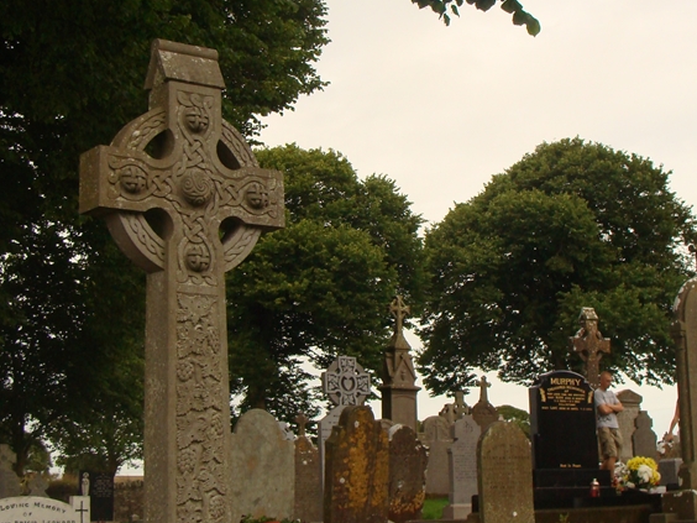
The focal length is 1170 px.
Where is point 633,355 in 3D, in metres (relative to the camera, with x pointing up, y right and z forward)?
(-3.04, 9.24, 38.31)

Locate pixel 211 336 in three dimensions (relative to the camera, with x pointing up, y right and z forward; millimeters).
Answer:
(-476, -863, 7382)

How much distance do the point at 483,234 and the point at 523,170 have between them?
3.85 m

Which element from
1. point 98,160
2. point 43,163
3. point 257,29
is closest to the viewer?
point 98,160

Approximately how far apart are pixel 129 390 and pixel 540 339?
16822 millimetres

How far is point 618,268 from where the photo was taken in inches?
1567

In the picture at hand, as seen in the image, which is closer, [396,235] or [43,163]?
[43,163]

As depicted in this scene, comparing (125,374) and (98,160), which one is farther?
(125,374)

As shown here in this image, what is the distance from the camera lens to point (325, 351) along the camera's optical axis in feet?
124

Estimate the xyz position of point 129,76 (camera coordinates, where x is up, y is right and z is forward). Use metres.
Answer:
(2.03, -2.41, 12.70)

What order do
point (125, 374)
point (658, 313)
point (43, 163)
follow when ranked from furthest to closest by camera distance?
point (658, 313), point (125, 374), point (43, 163)

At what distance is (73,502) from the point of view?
9634 mm

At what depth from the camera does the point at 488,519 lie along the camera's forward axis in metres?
12.1

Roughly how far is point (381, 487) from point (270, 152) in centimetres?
2588

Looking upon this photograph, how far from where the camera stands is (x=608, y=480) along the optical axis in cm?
1775

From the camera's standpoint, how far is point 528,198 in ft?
136

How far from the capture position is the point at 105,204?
707 centimetres

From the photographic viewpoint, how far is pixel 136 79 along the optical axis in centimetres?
1301

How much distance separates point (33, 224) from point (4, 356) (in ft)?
34.6

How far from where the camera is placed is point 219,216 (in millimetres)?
7674

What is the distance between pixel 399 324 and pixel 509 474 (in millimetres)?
14145

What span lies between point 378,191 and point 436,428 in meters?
11.2

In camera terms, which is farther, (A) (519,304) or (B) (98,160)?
(A) (519,304)
